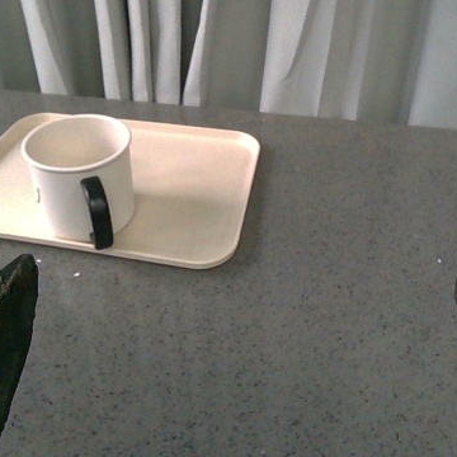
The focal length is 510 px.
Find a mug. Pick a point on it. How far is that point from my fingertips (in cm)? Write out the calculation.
Where the fingertips would meet: pixel (245, 271), depth ≈ 10.0 cm
Mug: pixel (76, 155), depth ≈ 49.3 cm
Ahead = object depth - fingertip depth = 49.3 - 10.0 = 39.3 cm
Right of the fingertips ≈ -13.4 cm
Down from the fingertips ≈ -2.5 cm
Total distance = √(ahead² + right² + down²) = √(39.3² + (-13.4)² + (-2.5)²) = 41.6 cm
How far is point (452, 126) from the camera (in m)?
0.628
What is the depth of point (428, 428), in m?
0.314
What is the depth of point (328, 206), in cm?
50.6
